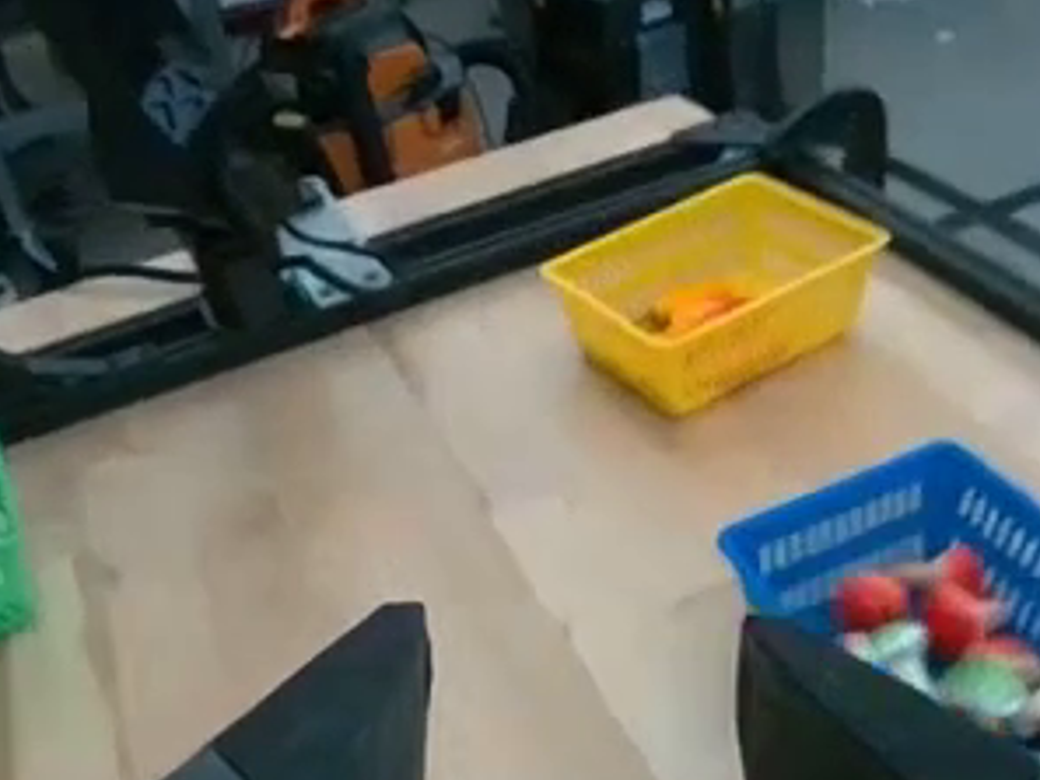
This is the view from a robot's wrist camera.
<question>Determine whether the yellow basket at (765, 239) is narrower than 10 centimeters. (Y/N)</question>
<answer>N</answer>
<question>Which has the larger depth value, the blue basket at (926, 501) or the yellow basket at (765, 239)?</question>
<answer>the yellow basket</answer>
